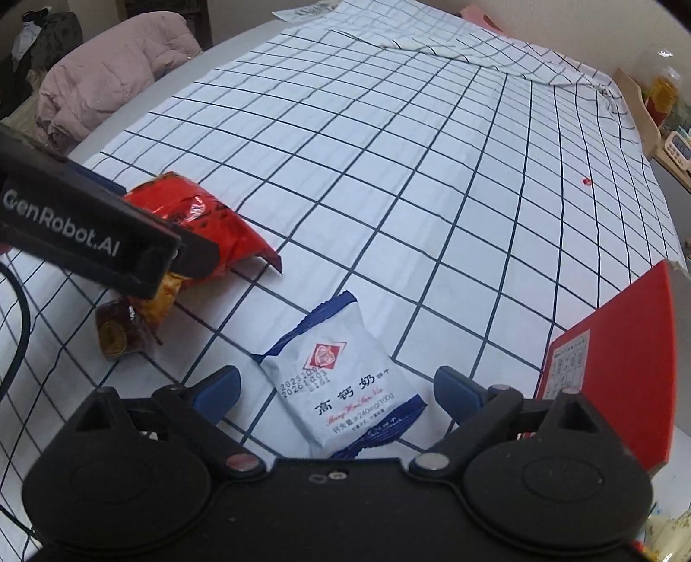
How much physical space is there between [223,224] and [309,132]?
0.159m

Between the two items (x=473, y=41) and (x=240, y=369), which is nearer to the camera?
(x=240, y=369)

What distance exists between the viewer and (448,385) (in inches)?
4.82

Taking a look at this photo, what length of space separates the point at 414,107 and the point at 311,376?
298 mm

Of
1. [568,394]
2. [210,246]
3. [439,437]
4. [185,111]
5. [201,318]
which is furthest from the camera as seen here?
[185,111]

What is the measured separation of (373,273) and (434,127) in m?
0.190

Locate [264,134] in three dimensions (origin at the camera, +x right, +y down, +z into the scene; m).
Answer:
(-0.068, -0.145, 0.261)

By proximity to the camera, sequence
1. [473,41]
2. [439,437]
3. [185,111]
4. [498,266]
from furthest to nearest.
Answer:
[473,41]
[185,111]
[498,266]
[439,437]

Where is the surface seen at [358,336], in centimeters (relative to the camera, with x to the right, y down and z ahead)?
(1.0, 2.1, 16.3)

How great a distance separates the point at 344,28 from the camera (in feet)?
1.365

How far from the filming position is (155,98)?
0.304 meters

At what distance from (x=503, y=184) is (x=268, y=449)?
276mm

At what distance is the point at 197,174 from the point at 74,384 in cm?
18.8

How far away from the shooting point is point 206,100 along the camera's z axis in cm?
29.4

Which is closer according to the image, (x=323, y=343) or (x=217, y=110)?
(x=323, y=343)

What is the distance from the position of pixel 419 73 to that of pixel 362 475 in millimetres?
452

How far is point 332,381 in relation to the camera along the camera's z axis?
15.1cm

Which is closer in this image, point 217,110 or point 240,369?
point 240,369

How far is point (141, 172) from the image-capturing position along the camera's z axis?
237 millimetres

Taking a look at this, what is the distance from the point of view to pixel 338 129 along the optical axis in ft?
0.884

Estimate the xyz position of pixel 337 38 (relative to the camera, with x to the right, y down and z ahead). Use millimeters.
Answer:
(-2, -405, 389)

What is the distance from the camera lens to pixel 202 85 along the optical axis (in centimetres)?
31.3

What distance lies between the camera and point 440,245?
0.700 feet
